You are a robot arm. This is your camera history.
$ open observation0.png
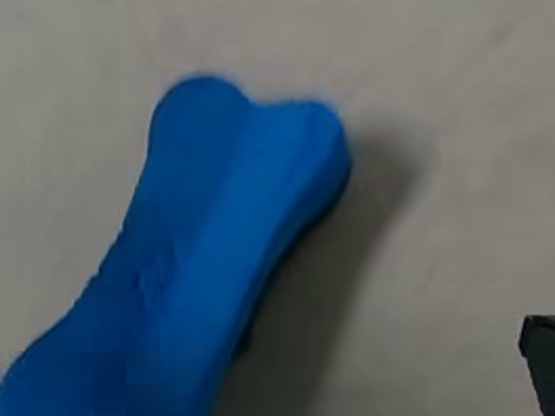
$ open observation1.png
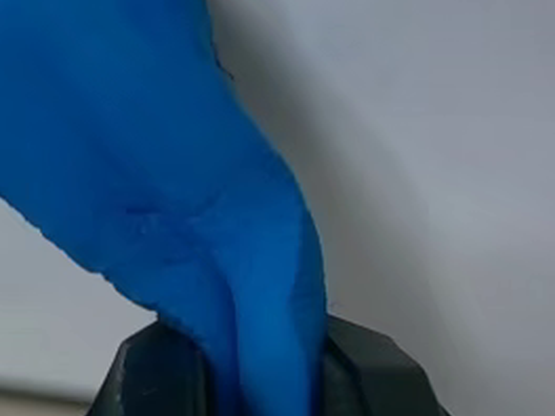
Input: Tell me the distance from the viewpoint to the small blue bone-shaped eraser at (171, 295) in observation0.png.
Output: 13.0 cm
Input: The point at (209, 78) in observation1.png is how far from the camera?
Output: 9.8 cm
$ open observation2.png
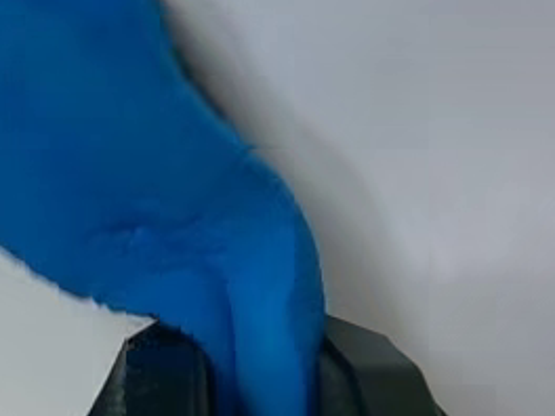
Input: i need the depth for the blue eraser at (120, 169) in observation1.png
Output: 9.5 cm
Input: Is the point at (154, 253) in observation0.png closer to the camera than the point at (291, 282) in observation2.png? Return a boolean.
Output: false
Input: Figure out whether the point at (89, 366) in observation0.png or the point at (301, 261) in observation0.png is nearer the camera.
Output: the point at (89, 366) in observation0.png
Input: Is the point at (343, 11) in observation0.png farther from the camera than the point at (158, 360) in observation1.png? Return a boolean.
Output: true
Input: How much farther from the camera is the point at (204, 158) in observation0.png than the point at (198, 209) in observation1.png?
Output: 4.6 cm
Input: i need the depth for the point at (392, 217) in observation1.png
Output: 12.9 cm
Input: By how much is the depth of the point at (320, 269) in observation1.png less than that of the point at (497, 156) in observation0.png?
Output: 6.2 cm
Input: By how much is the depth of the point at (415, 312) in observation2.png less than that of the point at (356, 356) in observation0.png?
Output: 2.2 cm
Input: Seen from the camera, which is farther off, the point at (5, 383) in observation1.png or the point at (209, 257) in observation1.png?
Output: the point at (5, 383) in observation1.png
